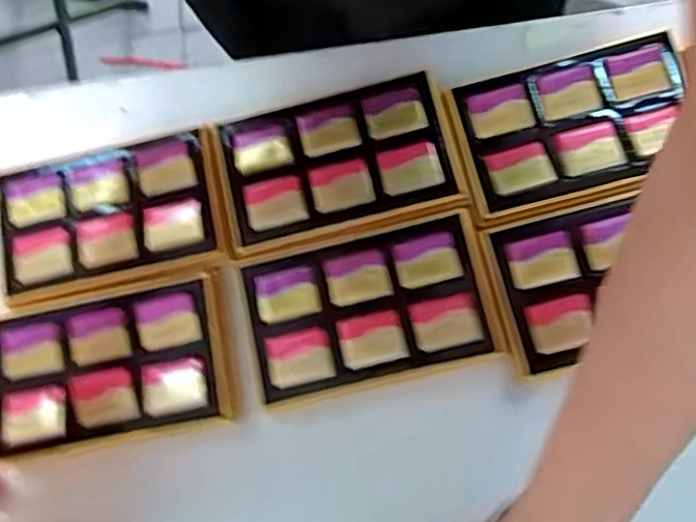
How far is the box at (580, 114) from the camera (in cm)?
44.6
